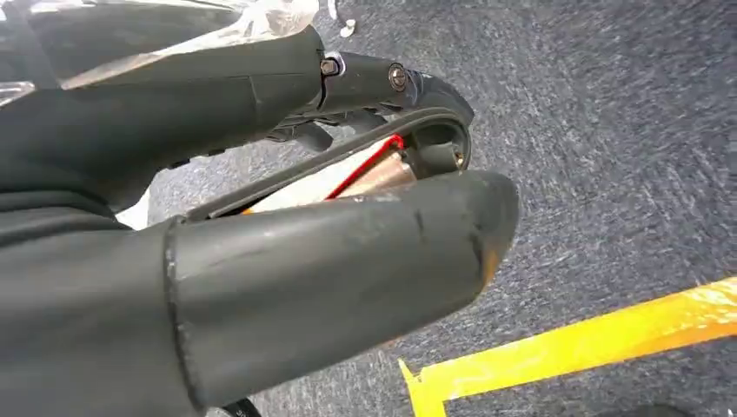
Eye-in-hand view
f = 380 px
- point-to-point distance the yellow floor strip @ (x=574, y=339)–the point at (x=695, y=102): 0.23 metres
